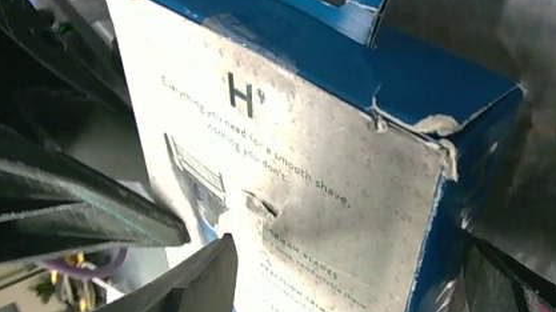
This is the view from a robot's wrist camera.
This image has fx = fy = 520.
> The box located at [312, 132] within 10 centimeters of the fingers' ends?
A. Yes
B. No
A. Yes
